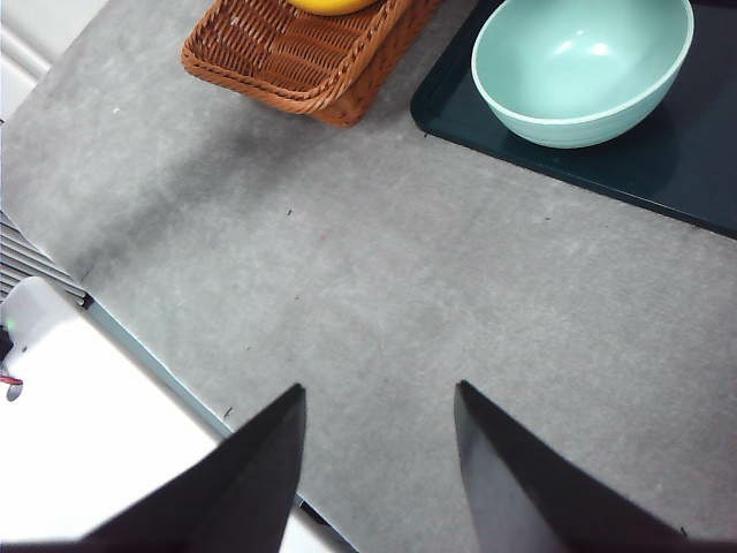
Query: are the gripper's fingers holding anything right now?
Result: no, they're empty
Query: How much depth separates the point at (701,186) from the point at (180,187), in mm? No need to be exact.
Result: Roughly 184 mm.
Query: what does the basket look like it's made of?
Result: woven wicker or rattan
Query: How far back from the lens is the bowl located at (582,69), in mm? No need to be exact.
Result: Close to 356 mm.
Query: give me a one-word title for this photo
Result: tabletop
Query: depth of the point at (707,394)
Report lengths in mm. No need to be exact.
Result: I'd estimate 258 mm.
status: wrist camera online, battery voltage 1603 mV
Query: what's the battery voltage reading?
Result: 1603 mV
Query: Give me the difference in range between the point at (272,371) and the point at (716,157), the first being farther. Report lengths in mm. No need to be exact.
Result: By about 61 mm.
